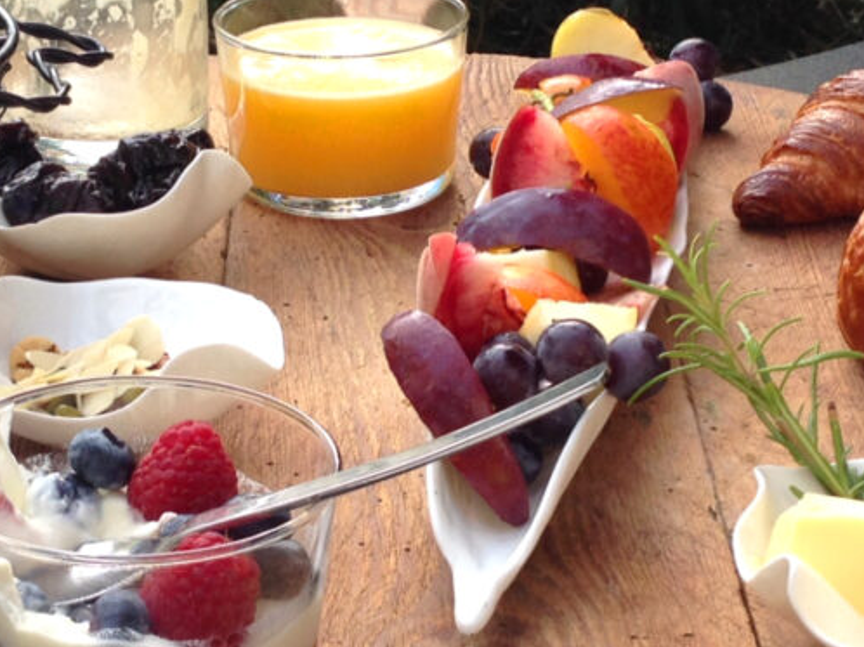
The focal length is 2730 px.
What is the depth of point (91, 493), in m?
0.648
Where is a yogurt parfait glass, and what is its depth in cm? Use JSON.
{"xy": [129, 588], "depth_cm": 61.2}
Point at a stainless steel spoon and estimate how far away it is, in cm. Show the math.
Location: (386, 464)
Endpoints: (136, 550), (602, 384)
Span in the image = sqrt((602 - 136)^2 + (550 - 384)^2) = 495 px
Actual span ≈ 11.8 cm
Depth = focal length * actual span / span in the image = 2730 * 11.8 / 495 = 65.1 cm
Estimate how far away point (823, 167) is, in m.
0.938
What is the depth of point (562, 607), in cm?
70.8
